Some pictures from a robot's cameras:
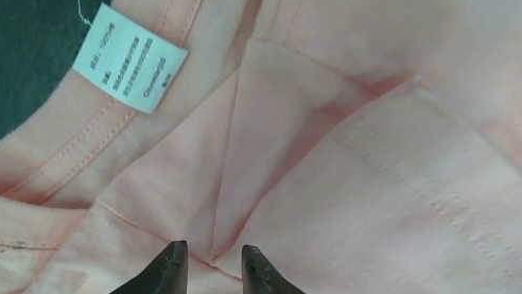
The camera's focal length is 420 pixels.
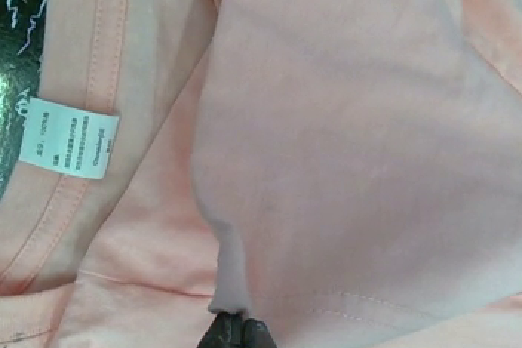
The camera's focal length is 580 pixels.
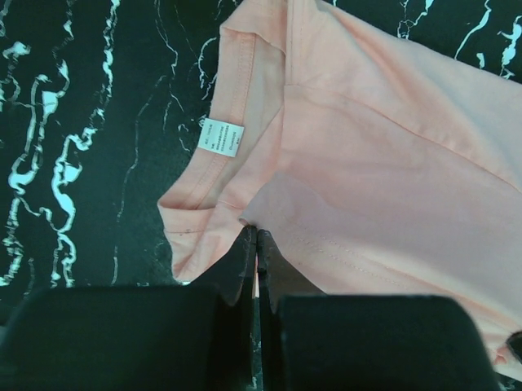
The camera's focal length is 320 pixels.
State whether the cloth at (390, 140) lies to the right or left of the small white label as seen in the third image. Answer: right
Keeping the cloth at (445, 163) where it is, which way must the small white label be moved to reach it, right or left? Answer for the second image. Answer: right
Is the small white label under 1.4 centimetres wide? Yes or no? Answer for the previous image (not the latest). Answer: No.
